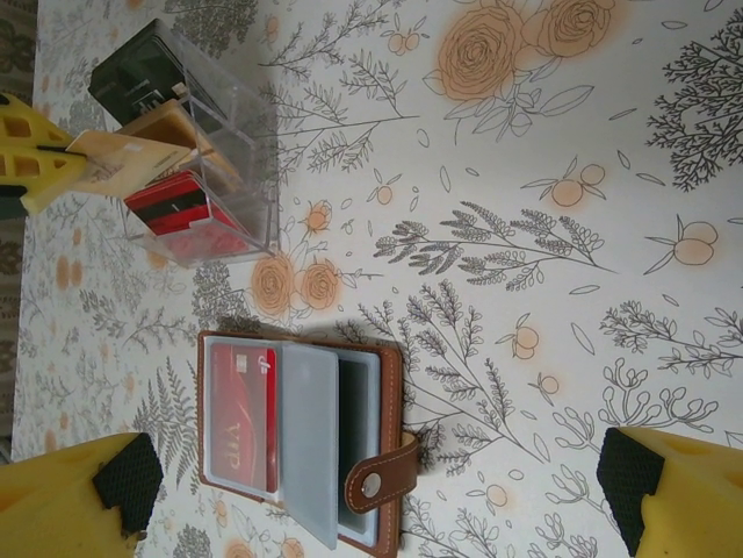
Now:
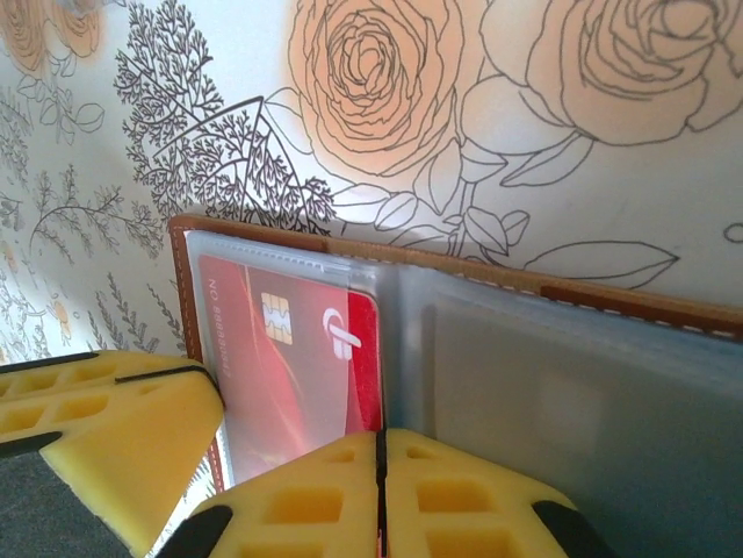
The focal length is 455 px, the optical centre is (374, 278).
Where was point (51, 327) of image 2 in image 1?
[119, 394]
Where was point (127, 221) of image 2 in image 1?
[184, 331]
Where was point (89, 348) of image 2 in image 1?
[142, 401]
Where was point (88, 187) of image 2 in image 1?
[169, 316]
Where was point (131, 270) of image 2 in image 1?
[180, 353]
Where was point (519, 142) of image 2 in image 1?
[300, 307]
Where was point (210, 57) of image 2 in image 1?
[229, 275]
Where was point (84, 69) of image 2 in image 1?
[181, 271]
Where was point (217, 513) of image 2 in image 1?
on the gripper
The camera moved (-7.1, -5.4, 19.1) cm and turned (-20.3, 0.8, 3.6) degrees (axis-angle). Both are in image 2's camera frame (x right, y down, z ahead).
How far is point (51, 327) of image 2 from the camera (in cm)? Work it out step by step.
Match in image 1: (119, 394)
Lens distortion: small
Corrected for the turn = (119, 394) rotated by (20.3, -0.8, -3.6) degrees = (121, 246)
Shift in y = 246 − 327 = -81 px
Pixels from centre = 246 − 278 = -32 px
Depth = (focal length × move down − pixels from centre × move ahead) / shift = (455 × (-5.4) − (-32) × 19.1) / (-81) = (-2457 − (-611.2)) / (-81) = -1845.8 / (-81) = 22.8 cm
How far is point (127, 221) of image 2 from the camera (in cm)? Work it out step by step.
Match in image 1: (184, 331)
Lens distortion: small
Corrected for the turn = (184, 331) rotated by (20.3, -0.8, -3.6) degrees = (172, 180)
Shift in x = 172 − 127 = 45 px
Pixels from centre = 172 − 374 = -202 px
Depth = (focal length × move right − pixels from centre × move ahead) / shift = (455 × (-7.1) − (-202) × 19.1) / 45 = (-3230.5 − (-3858.2)) / 45 = 627.7 / 45 = 13.9 cm
